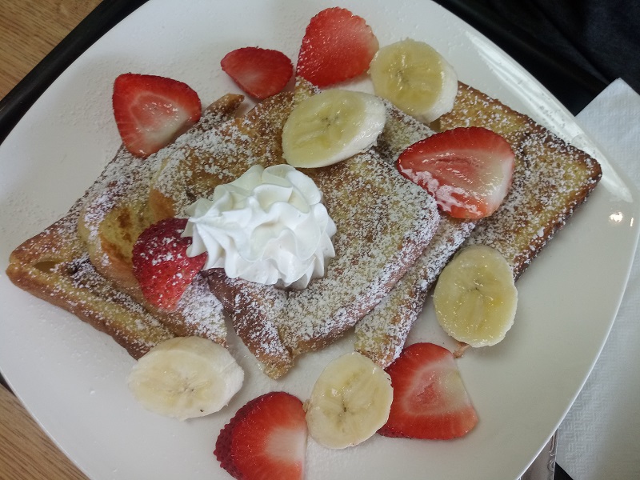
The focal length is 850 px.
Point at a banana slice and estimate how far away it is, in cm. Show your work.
Position in the image: (186, 378)
Opposite edges: (128, 382), (243, 373)
Size in pixels = sqrt((243 - 128)^2 + (382 - 373)^2) = 115 px
Physical size ≈ 3.9 cm
Distance = focal length * physical size / size in pixels = 850 * 3.9 / 115 = 28.8 cm
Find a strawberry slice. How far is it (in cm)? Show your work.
Position in the image: (462, 170)
Opposite edges: (398, 158), (510, 179)
Size in pixels = sqrt((510 - 398)^2 + (179 - 158)^2) = 114 px
Physical size ≈ 3.9 cm
Distance = focal length * physical size / size in pixels = 850 * 3.9 / 114 = 29.1 cm
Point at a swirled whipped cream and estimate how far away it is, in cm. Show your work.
Position in the image: (265, 228)
Opposite edges: (188, 222), (334, 233)
Size in pixels = sqrt((334 - 188)^2 + (233 - 222)^2) = 146 px
Physical size ≈ 4.8 cm
Distance = focal length * physical size / size in pixels = 850 * 4.8 / 146 = 27.9 cm
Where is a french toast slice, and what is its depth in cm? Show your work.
Position in the image: (358, 238)
Opposite edges: (207, 138), (378, 301)
Size in pixels = sqrt((378 - 207)^2 + (301 - 138)^2) = 236 px
Physical size ≈ 8.2 cm
Distance = focal length * physical size / size in pixels = 850 * 8.2 / 236 = 29.5 cm
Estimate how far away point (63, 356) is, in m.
0.30
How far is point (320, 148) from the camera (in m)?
0.30
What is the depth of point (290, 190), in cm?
27.8
